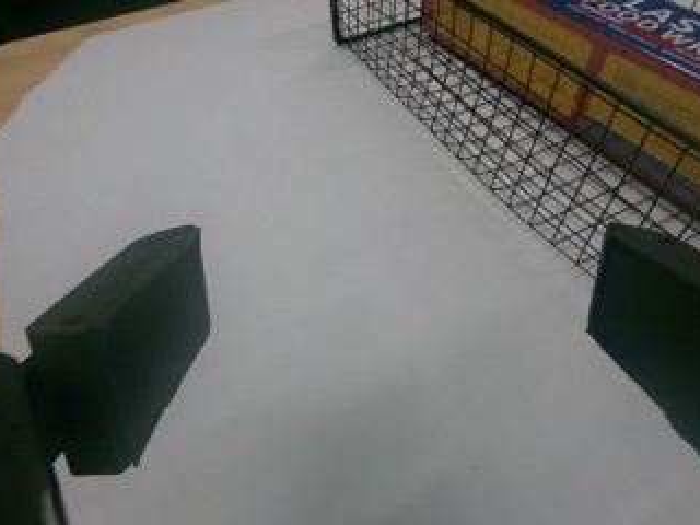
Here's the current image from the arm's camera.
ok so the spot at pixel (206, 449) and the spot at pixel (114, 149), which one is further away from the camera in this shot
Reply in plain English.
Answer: Of the spot at pixel (206, 449) and the spot at pixel (114, 149), the one farther from the camera is the spot at pixel (114, 149).
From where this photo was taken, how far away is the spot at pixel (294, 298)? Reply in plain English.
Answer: From the viewpoint of this photo, the spot at pixel (294, 298) is 198 mm away.
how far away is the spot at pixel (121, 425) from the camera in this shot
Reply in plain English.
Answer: From the viewpoint of this photo, the spot at pixel (121, 425) is 67 mm away.
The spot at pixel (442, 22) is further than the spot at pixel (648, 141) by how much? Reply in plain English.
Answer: The depth gap between the spot at pixel (648, 141) and the farther spot at pixel (442, 22) is 102 mm.
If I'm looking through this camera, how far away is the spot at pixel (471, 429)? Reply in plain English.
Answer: The distance between the lens and the spot at pixel (471, 429) is 158 mm.
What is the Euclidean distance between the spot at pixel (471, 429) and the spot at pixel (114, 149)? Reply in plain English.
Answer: A straight line from the spot at pixel (471, 429) to the spot at pixel (114, 149) would be 241 mm long.
